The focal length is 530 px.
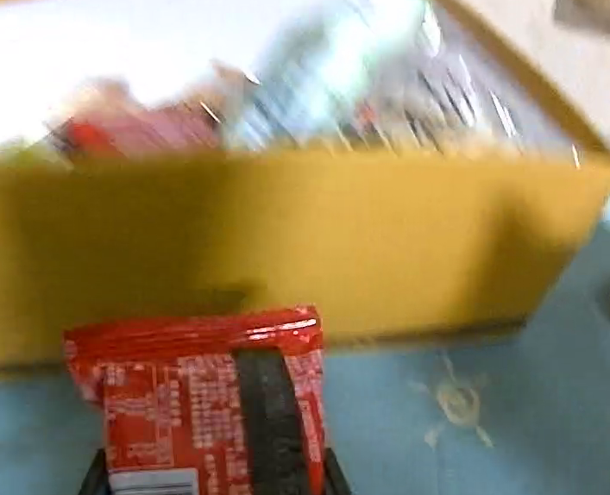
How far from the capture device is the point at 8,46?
32.3 centimetres

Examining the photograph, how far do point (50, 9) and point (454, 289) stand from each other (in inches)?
12.23

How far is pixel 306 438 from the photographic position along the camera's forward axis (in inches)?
4.15

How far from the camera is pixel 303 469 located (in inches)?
4.00

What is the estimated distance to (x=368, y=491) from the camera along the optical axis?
0.674 feet

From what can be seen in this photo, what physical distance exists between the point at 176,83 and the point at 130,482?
34.2 centimetres

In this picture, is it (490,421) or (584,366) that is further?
(584,366)

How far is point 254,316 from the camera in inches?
4.80

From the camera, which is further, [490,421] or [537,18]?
[537,18]

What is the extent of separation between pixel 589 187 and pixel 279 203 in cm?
13.2

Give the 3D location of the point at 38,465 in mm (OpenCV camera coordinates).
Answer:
(-110, 90, 188)

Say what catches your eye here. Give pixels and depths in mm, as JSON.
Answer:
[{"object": "yellow box", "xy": [197, 262], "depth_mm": 186}, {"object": "red snack pack", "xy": [203, 460], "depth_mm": 100}]

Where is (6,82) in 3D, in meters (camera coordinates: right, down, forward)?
(-0.218, -0.134, 0.344)

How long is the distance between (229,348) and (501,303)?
0.583 ft

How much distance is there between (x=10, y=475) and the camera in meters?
0.182

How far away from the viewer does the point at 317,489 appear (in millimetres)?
100

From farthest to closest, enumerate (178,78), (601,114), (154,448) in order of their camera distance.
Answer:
(601,114)
(178,78)
(154,448)

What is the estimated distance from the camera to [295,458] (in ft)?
0.337
